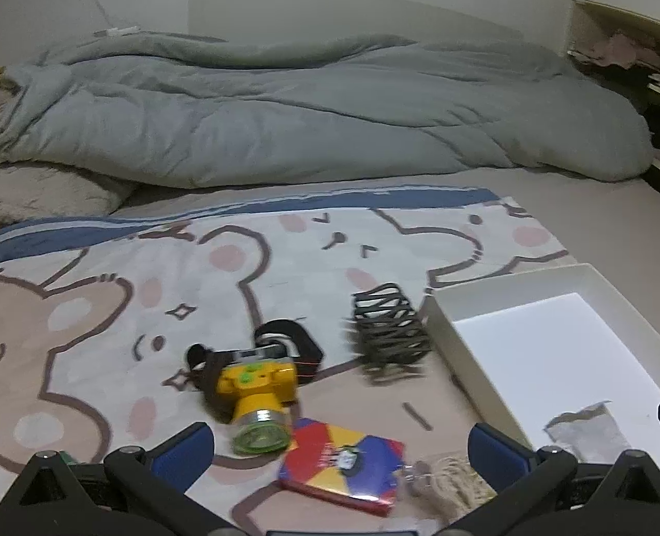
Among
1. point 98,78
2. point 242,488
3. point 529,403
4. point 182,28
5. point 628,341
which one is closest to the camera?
point 242,488

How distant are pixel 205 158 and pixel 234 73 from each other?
0.919 feet

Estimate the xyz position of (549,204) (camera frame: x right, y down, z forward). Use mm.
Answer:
(473, -157, 744)

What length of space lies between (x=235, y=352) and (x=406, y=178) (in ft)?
1.805

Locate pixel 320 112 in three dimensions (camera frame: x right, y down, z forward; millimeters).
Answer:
(-19, -307, 718)

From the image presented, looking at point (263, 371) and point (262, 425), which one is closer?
point (262, 425)

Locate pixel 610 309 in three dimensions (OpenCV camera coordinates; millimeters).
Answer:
(378, 39, 423)

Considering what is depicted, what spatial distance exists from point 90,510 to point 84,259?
1.681ft

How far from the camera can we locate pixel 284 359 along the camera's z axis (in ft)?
1.046

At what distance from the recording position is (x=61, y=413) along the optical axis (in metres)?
0.292

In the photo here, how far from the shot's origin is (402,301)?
0.394 metres

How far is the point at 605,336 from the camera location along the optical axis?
411 mm

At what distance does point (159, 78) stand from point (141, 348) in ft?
1.915

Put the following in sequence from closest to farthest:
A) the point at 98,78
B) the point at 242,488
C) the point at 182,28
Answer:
the point at 242,488 < the point at 98,78 < the point at 182,28

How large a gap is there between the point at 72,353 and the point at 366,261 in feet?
1.234

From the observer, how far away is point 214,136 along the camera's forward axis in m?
0.647

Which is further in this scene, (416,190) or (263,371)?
(416,190)

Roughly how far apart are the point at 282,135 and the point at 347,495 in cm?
60.7

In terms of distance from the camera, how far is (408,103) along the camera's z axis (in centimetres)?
76.0

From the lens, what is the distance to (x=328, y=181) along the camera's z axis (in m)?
0.723

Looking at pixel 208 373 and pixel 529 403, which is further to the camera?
pixel 529 403

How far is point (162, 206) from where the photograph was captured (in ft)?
2.118

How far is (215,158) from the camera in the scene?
0.645 metres
